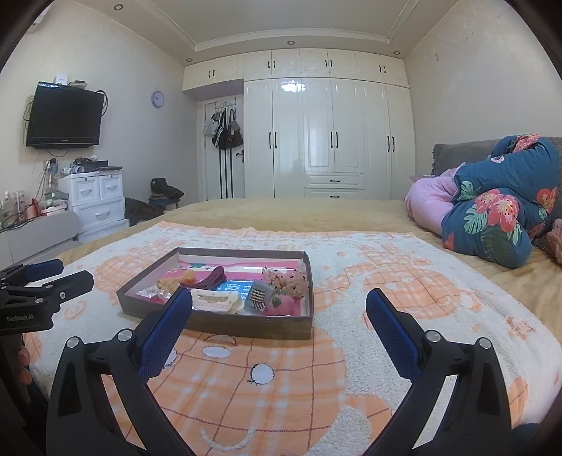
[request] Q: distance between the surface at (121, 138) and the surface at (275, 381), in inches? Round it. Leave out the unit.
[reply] 96
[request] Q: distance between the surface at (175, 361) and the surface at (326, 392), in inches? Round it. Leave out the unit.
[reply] 7
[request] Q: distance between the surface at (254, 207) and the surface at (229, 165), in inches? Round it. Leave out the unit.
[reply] 89
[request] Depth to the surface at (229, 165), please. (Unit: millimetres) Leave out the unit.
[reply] 3291
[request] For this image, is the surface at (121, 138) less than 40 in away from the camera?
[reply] no
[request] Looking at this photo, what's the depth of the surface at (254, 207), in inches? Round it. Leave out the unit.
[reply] 52
